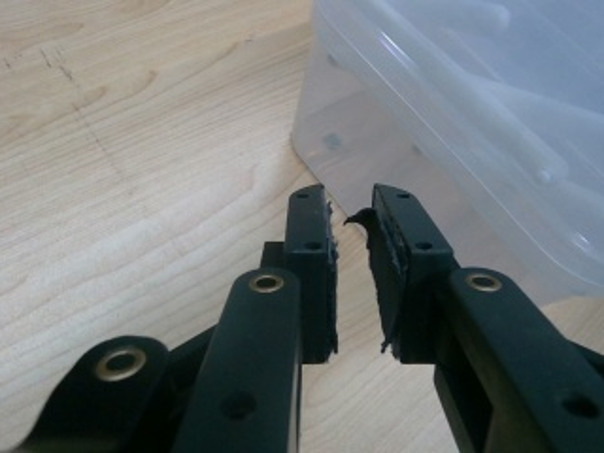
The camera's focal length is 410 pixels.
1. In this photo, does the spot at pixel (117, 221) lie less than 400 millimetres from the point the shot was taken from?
Yep
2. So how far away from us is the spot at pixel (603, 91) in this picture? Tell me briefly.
About 123 millimetres from the camera.
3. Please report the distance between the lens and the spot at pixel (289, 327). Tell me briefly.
The spot at pixel (289, 327) sits about 65 millimetres away.
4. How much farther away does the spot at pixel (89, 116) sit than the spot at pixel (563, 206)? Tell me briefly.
By about 116 millimetres.
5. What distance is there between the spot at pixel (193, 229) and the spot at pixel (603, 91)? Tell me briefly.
About 194 millimetres apart.
